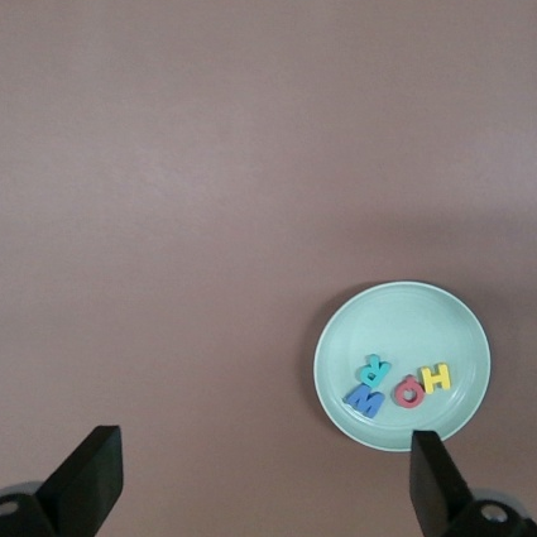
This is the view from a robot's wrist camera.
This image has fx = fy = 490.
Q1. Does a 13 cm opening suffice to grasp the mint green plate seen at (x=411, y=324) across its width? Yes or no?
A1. no

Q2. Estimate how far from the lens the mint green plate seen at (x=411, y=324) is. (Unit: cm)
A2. approximately 56.7 cm

